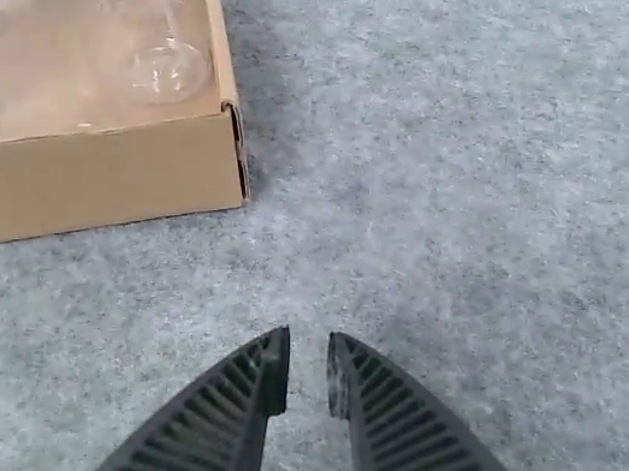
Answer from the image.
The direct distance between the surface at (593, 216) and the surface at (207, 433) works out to 16.9 cm.
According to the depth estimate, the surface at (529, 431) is 16.6 cm from the camera.
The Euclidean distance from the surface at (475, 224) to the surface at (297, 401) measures 9.2 cm.
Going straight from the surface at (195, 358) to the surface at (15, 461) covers 6.2 cm.
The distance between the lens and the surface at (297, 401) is 17.4 cm.
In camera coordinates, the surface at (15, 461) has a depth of 17.5 cm.
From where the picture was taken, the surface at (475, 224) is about 20.1 cm away.
